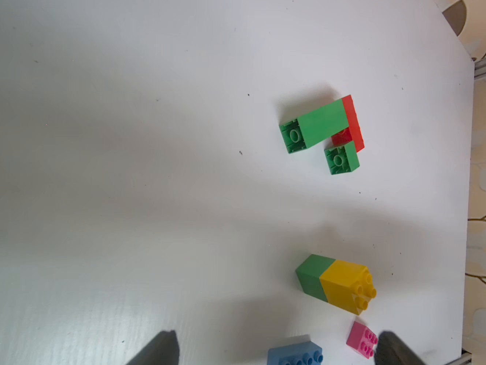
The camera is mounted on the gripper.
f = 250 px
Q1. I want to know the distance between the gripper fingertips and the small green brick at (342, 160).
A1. 23.6cm

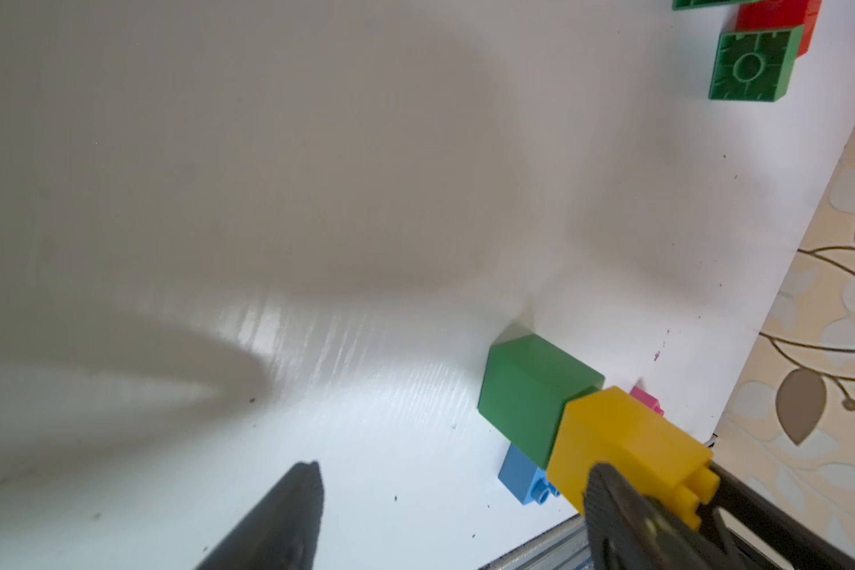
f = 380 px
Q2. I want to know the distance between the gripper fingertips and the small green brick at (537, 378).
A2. 6.3cm

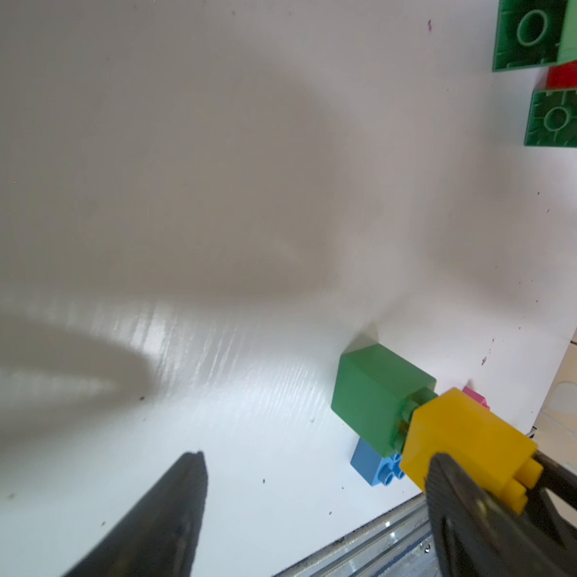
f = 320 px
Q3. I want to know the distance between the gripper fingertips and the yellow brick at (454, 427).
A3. 6.9cm

